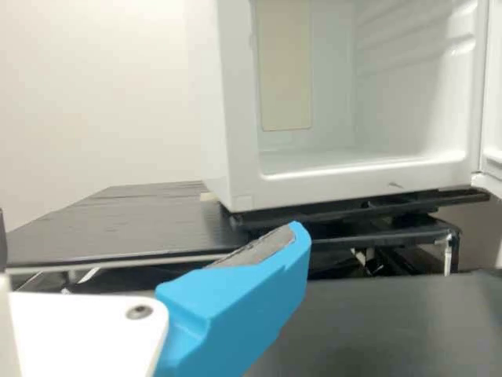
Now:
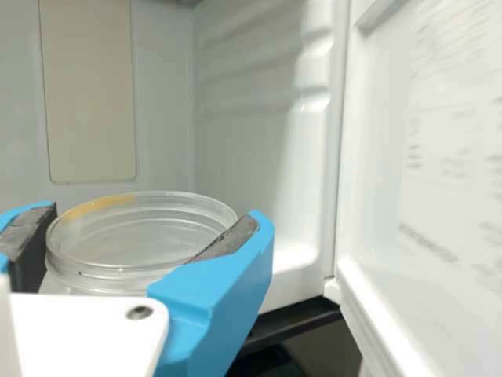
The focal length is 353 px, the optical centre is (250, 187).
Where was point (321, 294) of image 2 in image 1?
[469, 183]
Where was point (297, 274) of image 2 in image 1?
[451, 166]
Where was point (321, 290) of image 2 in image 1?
[469, 180]
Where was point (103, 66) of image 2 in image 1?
[289, 48]
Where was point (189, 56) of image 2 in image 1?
[349, 32]
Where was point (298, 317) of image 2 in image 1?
[451, 195]
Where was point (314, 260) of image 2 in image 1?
[464, 159]
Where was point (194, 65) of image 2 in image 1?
[353, 38]
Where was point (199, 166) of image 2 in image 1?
[357, 118]
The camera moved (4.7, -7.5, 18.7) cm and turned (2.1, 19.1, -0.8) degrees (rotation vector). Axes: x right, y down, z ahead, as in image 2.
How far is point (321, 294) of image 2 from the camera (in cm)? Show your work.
Same point in image 1: (469, 183)
Lens distortion: small
Without the rotation = (469, 183) rotated by (-2.1, -19.1, 0.8) degrees = (330, 198)
Shift in y = 198 - 294 = -96 px
Pixels from centre = 198 - 187 = 11 px
Depth = (focal length × move down - pixels from centre × move ahead) / shift = (353 × (-7.5) - 11 × 18.7) / (-96) = (-2647.5 - 205.7) / (-96) = -2853.2 / (-96) = 29.7 cm
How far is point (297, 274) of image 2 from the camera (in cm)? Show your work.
Same point in image 1: (451, 166)
Lens distortion: small
Without the rotation = (451, 166) rotated by (-2.1, -19.1, 0.8) degrees = (316, 182)
Shift in y = 182 - 274 = -92 px
Pixels from centre = 182 - 187 = -5 px
Depth = (focal length × move down - pixels from centre × move ahead) / shift = (353 × (-7.5) - (-5) × 18.7) / (-92) = (-2647.5 - (-93.5)) / (-92) = -2554 / (-92) = 27.8 cm
